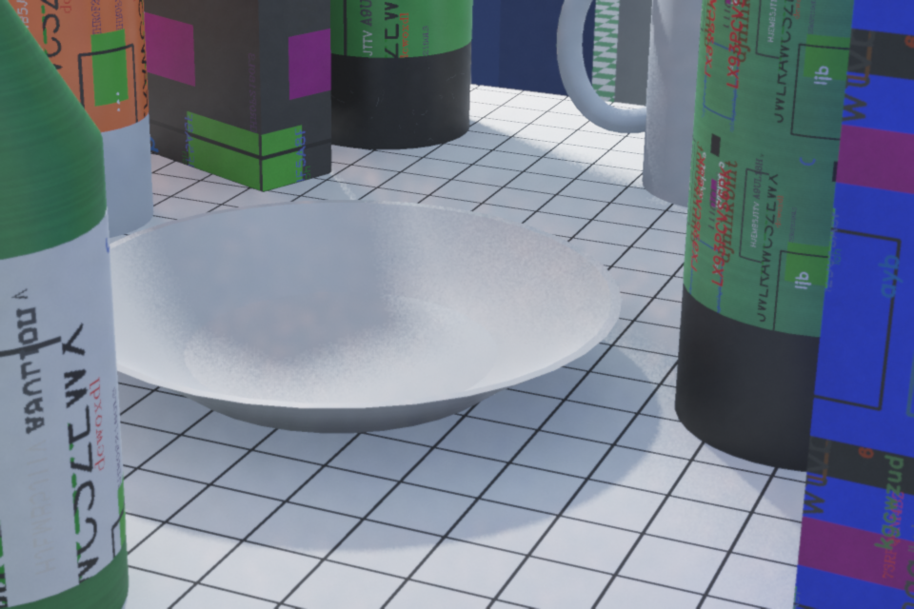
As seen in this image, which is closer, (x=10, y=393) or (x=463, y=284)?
(x=10, y=393)

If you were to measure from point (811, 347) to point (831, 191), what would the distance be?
0.143 ft

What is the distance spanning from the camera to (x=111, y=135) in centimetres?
63.5

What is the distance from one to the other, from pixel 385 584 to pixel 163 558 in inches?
2.20

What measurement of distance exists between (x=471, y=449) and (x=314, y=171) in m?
0.249

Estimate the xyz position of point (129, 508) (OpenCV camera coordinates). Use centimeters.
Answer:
(-8.4, 5.3, 45.8)

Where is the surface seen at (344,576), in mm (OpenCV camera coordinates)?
(-27, 66, 428)

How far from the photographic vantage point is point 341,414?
18.61 inches

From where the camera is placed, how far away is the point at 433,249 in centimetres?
60.0

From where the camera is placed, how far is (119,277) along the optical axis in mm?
559

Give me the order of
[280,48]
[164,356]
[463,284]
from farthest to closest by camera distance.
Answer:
[280,48] > [463,284] > [164,356]

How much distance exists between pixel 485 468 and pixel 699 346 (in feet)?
0.227

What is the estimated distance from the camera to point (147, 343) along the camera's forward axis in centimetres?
53.4

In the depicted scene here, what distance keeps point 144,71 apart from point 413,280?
136 millimetres

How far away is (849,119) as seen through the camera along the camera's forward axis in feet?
1.105

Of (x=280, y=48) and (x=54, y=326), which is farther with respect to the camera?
(x=280, y=48)

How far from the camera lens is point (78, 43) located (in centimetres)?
61.6

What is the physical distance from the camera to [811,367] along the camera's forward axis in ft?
1.549

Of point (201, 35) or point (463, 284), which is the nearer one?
point (463, 284)

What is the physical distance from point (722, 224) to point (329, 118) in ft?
0.897

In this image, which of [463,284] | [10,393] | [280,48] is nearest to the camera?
[10,393]

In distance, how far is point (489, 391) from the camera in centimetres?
47.5

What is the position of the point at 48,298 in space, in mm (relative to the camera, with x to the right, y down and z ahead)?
(-84, -1, 367)
